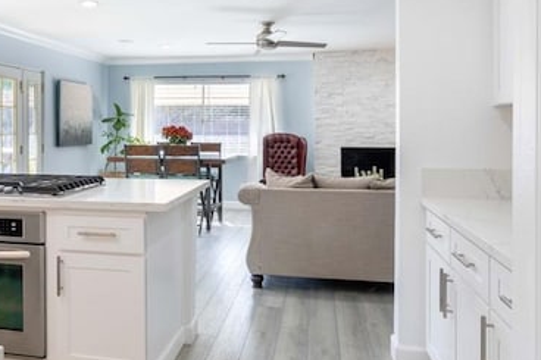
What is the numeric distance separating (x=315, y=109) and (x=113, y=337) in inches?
215

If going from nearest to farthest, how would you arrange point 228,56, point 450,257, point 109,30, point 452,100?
1. point 450,257
2. point 452,100
3. point 109,30
4. point 228,56

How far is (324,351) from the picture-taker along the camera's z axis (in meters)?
2.74

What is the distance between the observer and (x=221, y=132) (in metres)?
7.31

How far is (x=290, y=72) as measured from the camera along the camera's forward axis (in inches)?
283

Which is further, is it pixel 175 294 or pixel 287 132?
pixel 287 132

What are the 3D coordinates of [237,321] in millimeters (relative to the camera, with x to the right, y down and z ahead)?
(-230, 918, 3129)

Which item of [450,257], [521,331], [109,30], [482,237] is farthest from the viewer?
[109,30]

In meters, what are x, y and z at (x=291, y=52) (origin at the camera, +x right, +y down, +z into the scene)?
(0.30, -1.92, 6.87)

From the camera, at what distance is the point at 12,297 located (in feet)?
7.14

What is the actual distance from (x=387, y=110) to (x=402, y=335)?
487 centimetres

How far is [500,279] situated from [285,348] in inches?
60.2

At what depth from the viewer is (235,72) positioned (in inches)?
286

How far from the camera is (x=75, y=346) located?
2.18 metres

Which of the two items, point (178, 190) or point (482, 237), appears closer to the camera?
point (482, 237)

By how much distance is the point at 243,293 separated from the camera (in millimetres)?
3656

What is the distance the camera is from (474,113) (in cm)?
250

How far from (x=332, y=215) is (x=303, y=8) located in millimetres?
2098

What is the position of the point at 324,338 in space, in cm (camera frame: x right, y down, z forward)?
(30, 94, 292)

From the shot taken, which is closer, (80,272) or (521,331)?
(521,331)

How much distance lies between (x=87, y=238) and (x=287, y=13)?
3385mm

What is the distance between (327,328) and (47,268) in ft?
5.76

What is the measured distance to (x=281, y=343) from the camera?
2.84m
